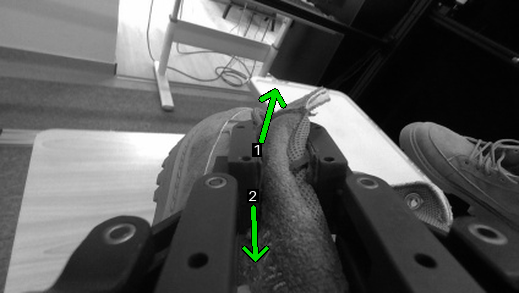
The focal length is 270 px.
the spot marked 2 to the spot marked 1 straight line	1.2 feet
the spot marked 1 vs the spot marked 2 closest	The spot marked 2
